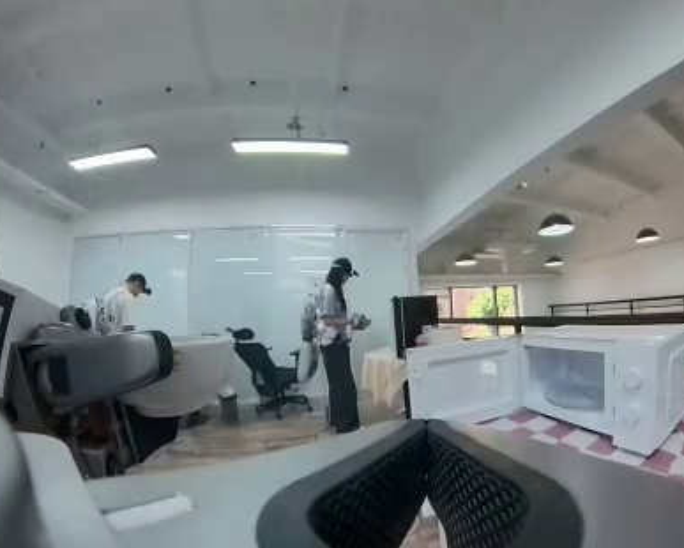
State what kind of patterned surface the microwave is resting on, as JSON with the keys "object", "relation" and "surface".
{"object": "microwave", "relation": "on", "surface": "checkered tabletop or cloth"}
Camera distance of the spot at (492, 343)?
0.67 metres.
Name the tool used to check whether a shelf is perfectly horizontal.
A spirit level
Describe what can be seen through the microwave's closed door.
The microwave's door is open, not closed.
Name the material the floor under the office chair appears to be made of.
Wood or wood-look planks
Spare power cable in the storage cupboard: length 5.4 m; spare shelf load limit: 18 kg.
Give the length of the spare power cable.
The spare power cable is 5.4 m long.
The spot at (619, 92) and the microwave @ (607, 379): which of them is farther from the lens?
The spot at (619, 92).
